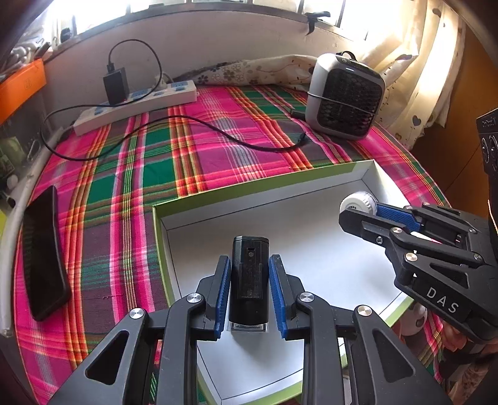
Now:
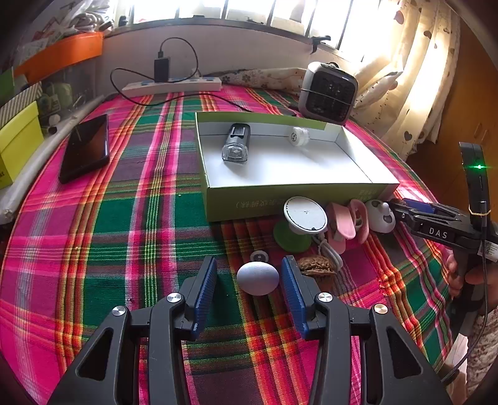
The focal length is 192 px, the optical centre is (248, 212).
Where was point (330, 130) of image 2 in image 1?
[358, 169]
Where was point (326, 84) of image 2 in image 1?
[344, 87]
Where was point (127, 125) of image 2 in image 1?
[77, 205]
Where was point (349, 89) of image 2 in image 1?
[374, 93]
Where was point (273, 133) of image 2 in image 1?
[282, 197]
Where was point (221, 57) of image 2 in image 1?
[192, 51]
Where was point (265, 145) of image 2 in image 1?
[274, 229]
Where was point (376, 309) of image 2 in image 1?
on the gripper
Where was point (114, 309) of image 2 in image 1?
on the gripper
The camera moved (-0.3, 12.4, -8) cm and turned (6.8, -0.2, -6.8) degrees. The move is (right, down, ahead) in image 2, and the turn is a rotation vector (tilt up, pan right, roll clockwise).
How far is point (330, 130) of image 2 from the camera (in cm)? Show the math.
Same point in image 1: (358, 169)
Lens distortion: too large to triangulate
Depth by eye ≈ 27.9 cm
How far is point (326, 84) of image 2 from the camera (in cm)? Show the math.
Same point in image 1: (344, 87)
Lens distortion: too large to triangulate
Depth by eye ≈ 30.1 cm
